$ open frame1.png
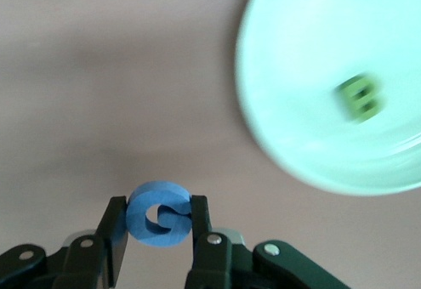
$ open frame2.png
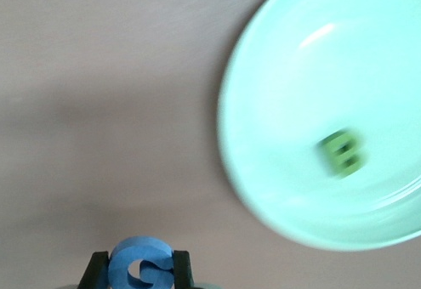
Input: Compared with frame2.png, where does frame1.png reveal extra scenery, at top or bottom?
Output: Bottom
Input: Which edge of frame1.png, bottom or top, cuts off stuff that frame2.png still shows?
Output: Top
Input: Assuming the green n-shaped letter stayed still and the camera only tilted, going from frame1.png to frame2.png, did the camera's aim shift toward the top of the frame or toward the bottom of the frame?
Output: Toward the top of the frame
